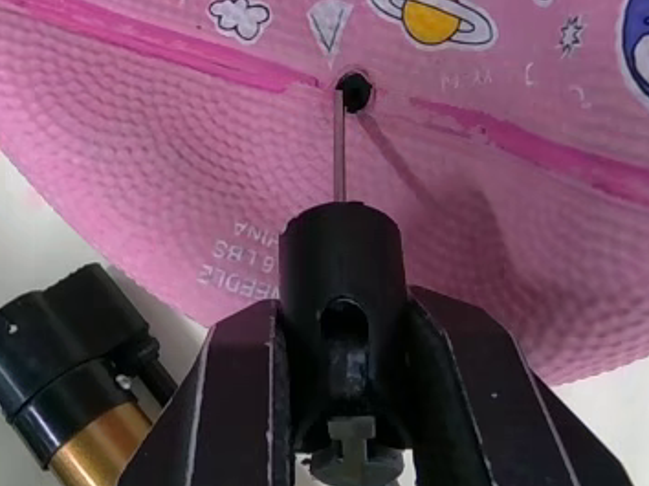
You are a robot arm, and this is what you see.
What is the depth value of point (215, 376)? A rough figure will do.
Looks like 8 cm.
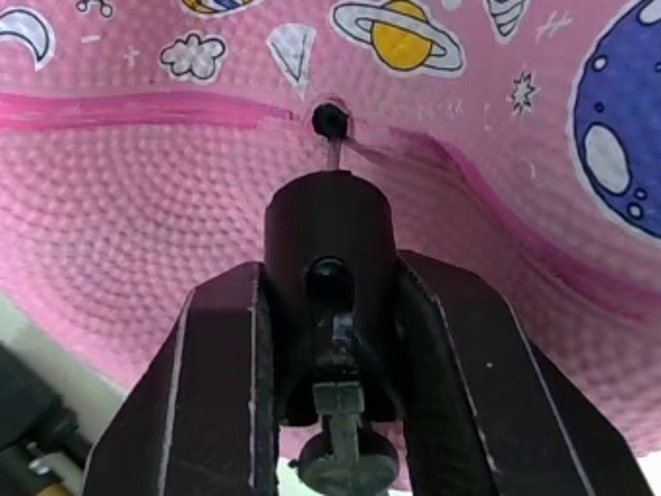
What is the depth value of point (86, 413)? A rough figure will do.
Looks like 21 cm.
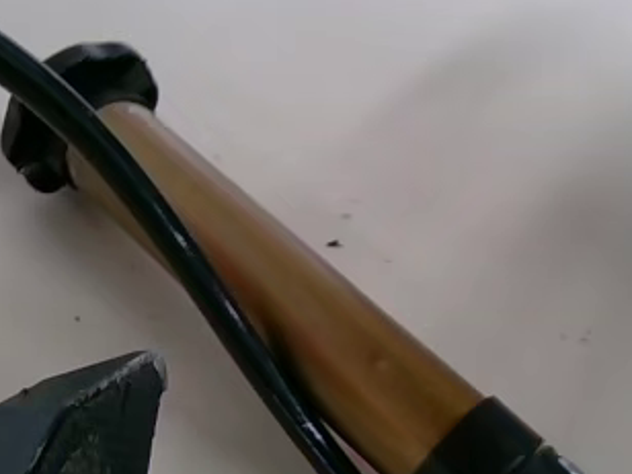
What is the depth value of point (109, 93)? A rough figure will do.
Looks like 23 cm.
